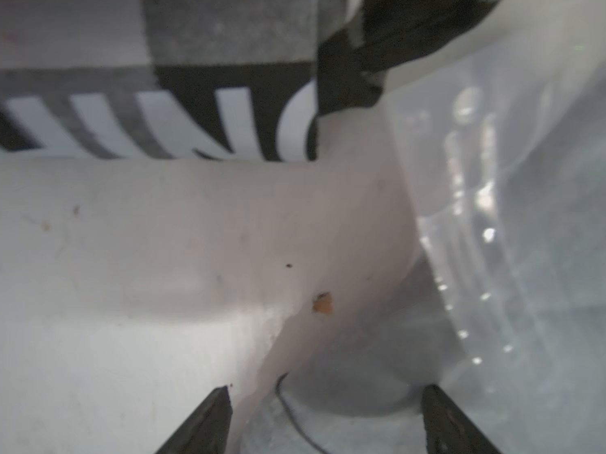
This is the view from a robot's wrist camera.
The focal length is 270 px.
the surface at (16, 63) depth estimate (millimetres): 60
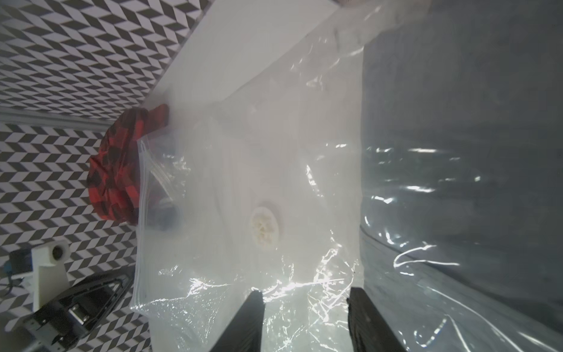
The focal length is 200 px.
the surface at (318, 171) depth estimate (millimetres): 200
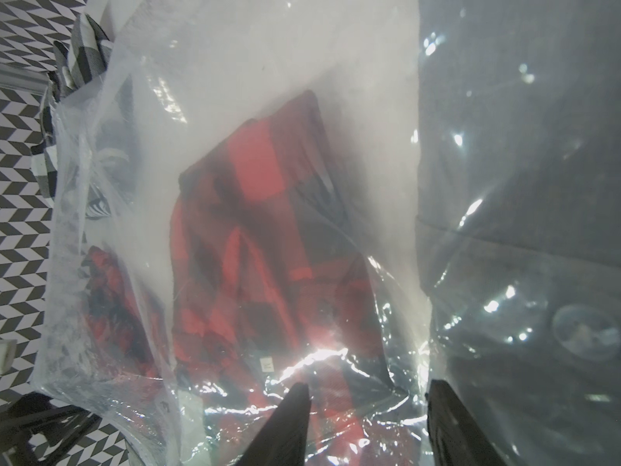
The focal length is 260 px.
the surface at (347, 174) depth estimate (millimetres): 124
